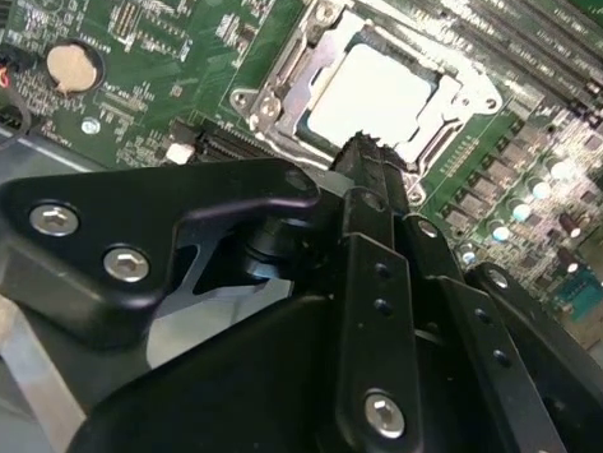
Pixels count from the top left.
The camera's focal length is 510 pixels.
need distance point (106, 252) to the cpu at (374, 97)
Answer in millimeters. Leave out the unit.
157
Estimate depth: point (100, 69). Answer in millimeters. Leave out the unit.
211
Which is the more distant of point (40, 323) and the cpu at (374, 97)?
cpu at (374, 97)
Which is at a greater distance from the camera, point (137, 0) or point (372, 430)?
point (137, 0)
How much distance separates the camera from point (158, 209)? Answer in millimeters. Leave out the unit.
84
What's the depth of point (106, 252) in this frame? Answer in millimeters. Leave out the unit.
73
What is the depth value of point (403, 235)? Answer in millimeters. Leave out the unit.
121
